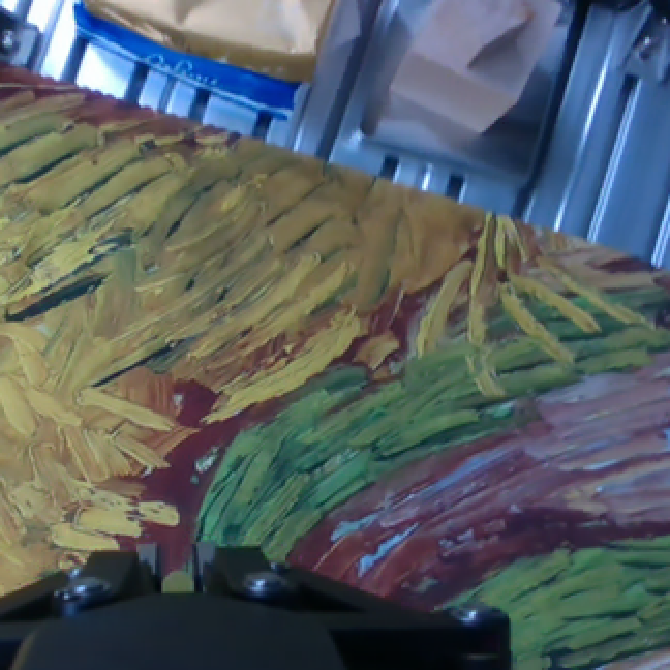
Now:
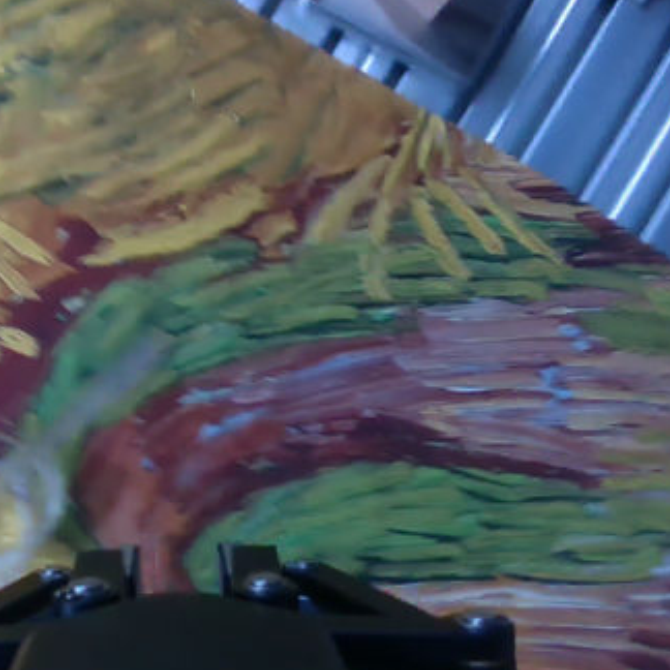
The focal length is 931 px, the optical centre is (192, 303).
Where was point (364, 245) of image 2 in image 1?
[468, 348]
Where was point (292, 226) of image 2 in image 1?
[395, 344]
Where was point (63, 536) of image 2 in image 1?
out of view
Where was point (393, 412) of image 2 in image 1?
[538, 502]
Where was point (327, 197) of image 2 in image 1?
[421, 310]
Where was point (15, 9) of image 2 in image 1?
[91, 198]
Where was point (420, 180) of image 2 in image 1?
[504, 277]
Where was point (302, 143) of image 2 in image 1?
[385, 265]
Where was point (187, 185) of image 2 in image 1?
[286, 326]
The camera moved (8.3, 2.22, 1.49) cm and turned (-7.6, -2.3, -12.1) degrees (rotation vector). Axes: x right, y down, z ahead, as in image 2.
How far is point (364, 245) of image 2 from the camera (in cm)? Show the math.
Same point in image 1: (468, 348)
Lens distortion: small
Without the rotation = (468, 348) rotated by (7.6, 2.3, 12.1) degrees = (506, 287)
Shift in x = 506 − 364 = 142 px
Pixels from centre = 506 − 192 = 314 px
Depth = (focal length × move right − pixels from centre × move ahead) ÷ shift = (931 × 8.3 − 314 × 1.49) ÷ 142 = (7727.3 − 467.86) ÷ 142 = 7259.44 ÷ 142 = 51.1 cm
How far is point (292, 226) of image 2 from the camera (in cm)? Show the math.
Same point in image 1: (395, 344)
Lens distortion: small
Without the rotation = (395, 344) rotated by (7.6, 2.3, 12.1) degrees = (434, 267)
Shift in x = 434 − 292 = 142 px
Pixels from centre = 434 − 192 = 242 px
Depth = (focal length × move right − pixels from centre × move ahead) ÷ shift = (931 × 8.3 − 242 × 1.49) ÷ 142 = (7727.3 − 360.58) ÷ 142 = 7366.72 ÷ 142 = 51.9 cm
